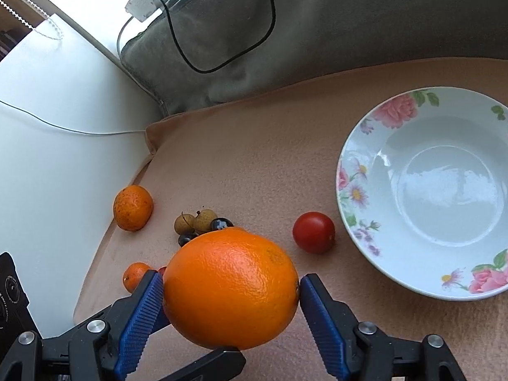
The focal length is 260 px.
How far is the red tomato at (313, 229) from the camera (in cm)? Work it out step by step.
Physical size ~ 3.1 cm
Opposite edges: (313, 211), (313, 253)
Apparent size = 253 - 211 = 42 px
Depth = focal length * physical size / apparent size = 260 * 3.1 / 42 = 19.2 cm
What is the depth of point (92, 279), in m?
0.403
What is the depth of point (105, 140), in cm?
43.0
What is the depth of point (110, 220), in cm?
45.2
